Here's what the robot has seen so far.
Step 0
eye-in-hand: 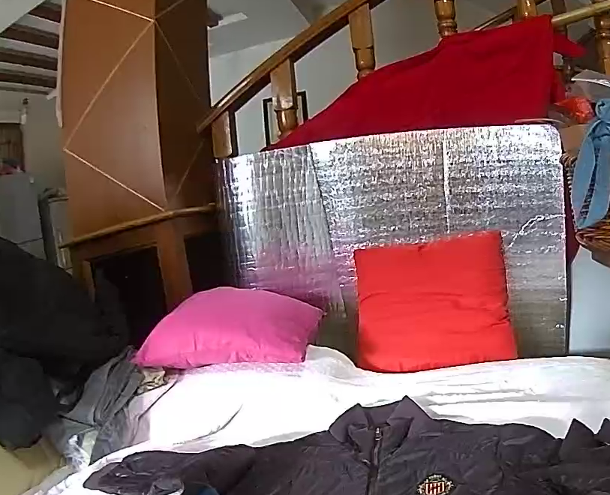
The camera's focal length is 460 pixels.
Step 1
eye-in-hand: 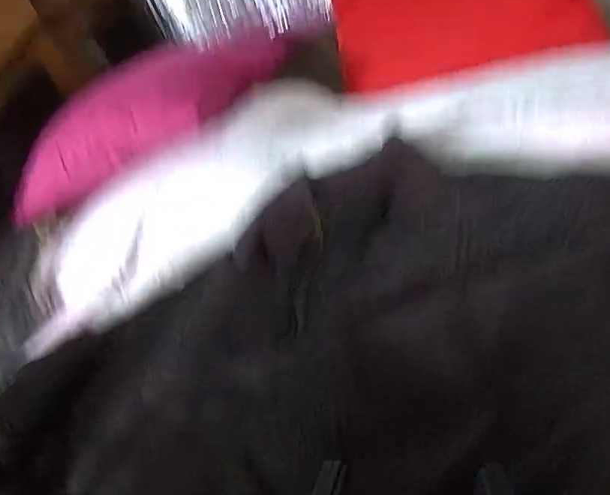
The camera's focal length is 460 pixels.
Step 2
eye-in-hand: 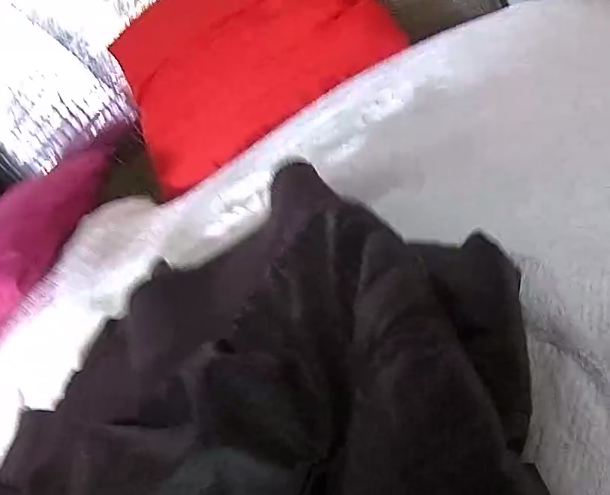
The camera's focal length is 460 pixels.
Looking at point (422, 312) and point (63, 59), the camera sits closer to point (422, 312).
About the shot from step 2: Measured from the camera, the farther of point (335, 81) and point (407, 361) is point (335, 81).
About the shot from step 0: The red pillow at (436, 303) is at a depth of 1.2m.
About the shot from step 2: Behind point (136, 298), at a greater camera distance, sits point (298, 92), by 0.3m.
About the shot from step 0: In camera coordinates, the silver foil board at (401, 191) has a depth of 1.3m.
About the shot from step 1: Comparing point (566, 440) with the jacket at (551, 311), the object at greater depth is the jacket at (551, 311).
